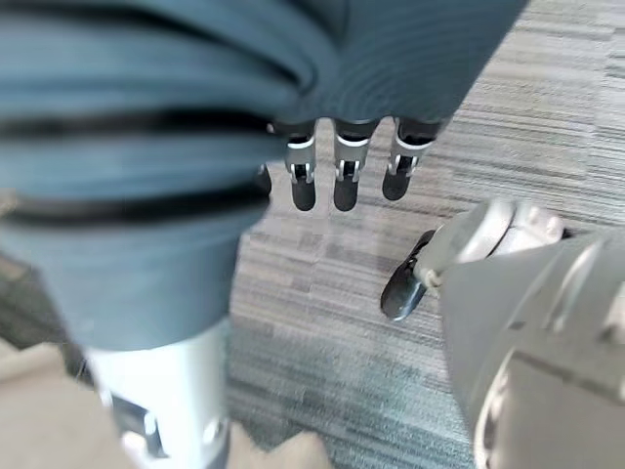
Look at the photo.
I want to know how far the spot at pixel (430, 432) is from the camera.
0.501 m
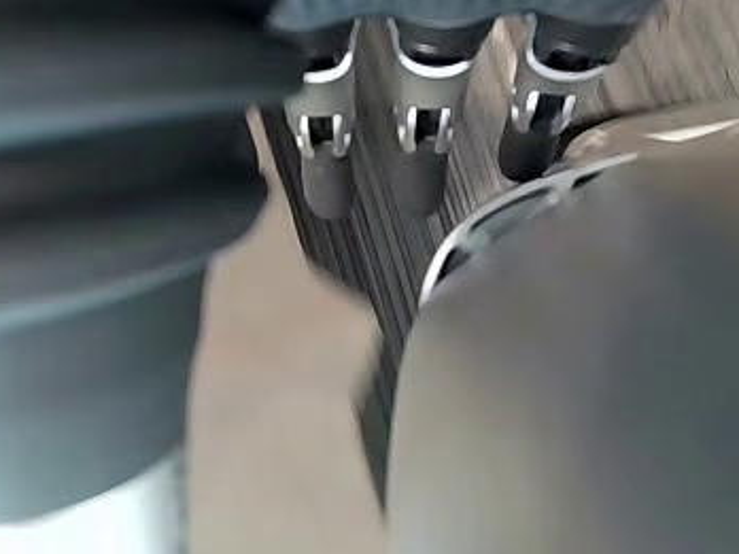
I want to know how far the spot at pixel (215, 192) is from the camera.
0.065 m
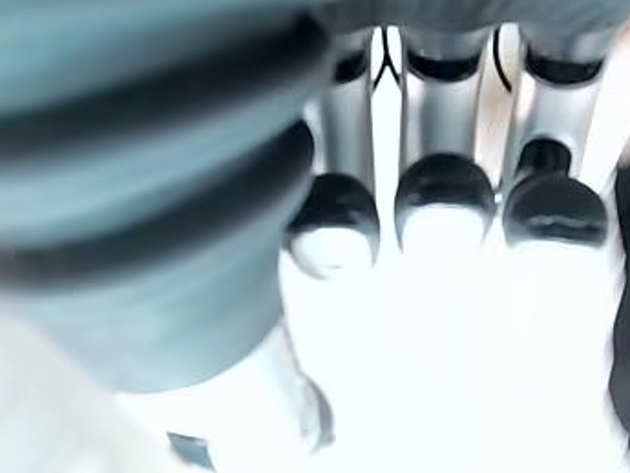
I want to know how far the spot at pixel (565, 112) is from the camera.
0.118 m
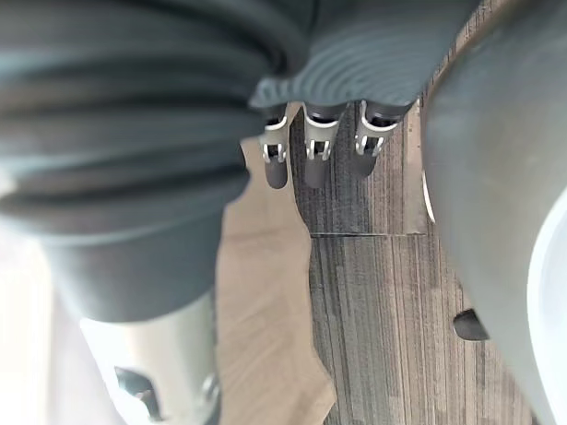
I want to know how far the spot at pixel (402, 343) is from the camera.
0.642 m
